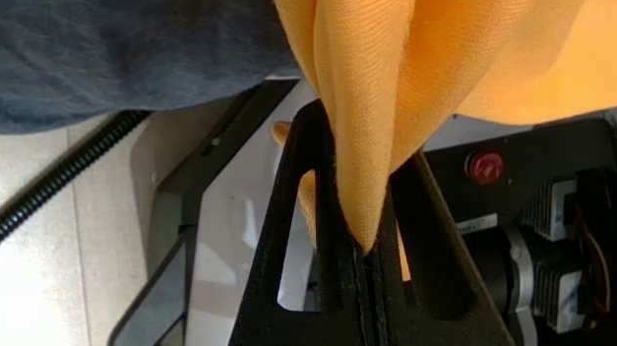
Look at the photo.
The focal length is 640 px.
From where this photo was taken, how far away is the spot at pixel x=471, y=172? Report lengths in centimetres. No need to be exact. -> Approximately 51cm.
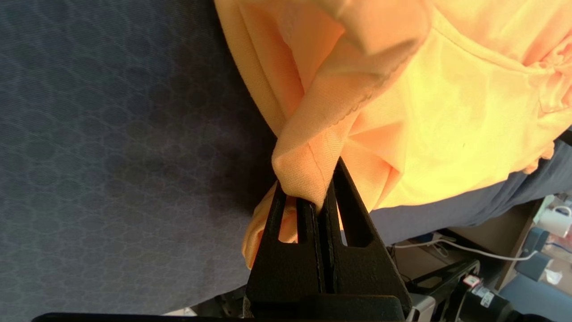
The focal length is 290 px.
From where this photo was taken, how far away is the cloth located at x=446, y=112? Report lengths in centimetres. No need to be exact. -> Approximately 19cm.
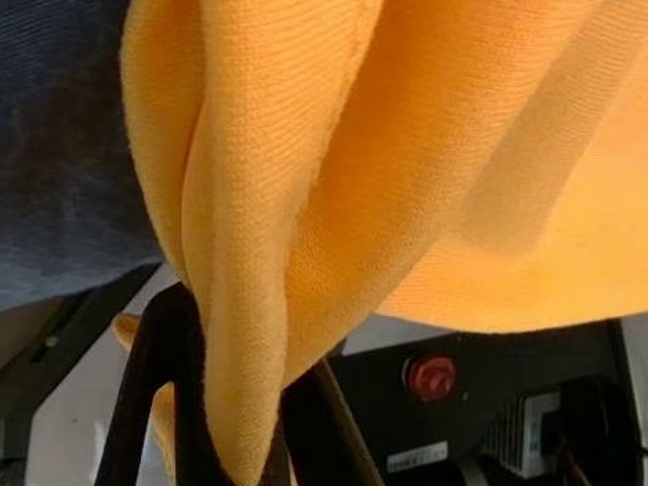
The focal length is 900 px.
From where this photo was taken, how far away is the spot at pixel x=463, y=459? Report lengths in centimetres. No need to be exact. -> Approximately 58cm.
